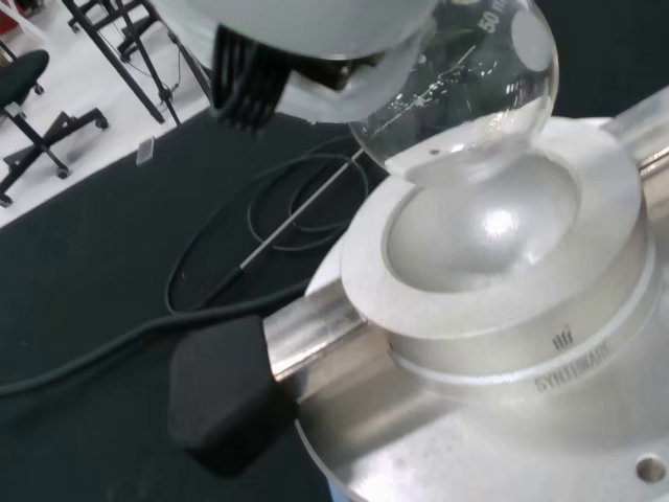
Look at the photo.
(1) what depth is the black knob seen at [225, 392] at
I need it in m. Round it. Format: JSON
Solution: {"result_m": 0.17}
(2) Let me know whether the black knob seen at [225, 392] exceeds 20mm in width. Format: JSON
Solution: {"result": true}
